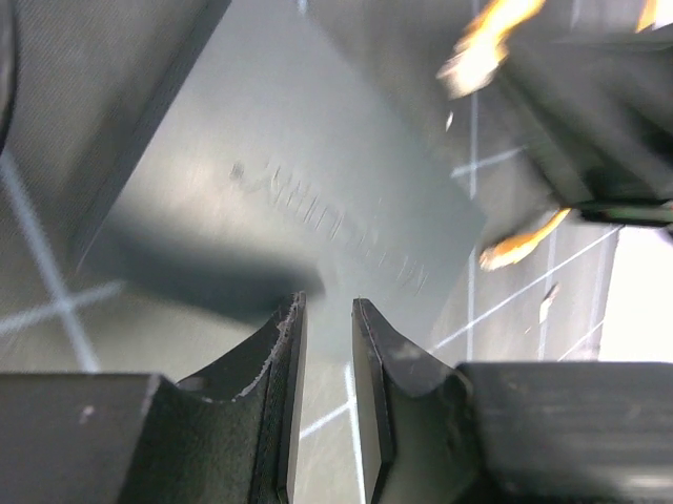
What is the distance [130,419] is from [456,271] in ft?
0.634

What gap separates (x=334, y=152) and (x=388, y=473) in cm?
10.7

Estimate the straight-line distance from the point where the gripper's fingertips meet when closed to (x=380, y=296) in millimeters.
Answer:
37

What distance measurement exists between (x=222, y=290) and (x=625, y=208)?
0.501 ft

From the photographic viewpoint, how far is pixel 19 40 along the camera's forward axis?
108 mm

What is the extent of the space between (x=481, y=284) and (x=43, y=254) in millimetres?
240

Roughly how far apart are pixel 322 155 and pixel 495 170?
15.0 cm

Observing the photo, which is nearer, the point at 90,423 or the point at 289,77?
the point at 90,423

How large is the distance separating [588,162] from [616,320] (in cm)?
40.1

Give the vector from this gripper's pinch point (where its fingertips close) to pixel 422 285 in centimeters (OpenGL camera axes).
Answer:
(4.3, 0.4, -4.6)

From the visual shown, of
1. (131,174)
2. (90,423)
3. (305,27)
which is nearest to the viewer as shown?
(90,423)

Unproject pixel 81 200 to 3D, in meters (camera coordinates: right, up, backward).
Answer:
(-0.078, 0.017, -0.125)

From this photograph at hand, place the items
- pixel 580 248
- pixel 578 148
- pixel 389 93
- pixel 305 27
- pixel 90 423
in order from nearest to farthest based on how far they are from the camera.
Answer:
1. pixel 90 423
2. pixel 305 27
3. pixel 578 148
4. pixel 389 93
5. pixel 580 248

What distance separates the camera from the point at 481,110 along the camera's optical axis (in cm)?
22.9

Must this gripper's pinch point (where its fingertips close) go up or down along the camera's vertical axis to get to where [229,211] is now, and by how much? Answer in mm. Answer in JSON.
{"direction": "up", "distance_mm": 31}

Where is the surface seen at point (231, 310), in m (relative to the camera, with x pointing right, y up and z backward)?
(-0.035, -0.019, -0.137)

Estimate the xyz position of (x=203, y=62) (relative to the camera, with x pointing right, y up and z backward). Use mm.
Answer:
(-36, 52, -111)

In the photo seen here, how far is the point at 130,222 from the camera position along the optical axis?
11.1 centimetres

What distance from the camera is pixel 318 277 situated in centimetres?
15.6

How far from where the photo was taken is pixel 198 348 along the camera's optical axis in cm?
16.1

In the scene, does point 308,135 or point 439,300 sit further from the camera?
point 439,300

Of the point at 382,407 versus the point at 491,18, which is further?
the point at 491,18

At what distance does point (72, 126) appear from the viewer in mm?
119

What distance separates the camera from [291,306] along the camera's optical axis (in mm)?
131

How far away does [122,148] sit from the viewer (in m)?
0.128

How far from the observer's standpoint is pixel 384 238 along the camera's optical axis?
0.172 meters

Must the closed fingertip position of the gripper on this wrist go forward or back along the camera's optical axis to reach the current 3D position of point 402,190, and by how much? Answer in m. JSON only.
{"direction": "forward", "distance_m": 0.021}
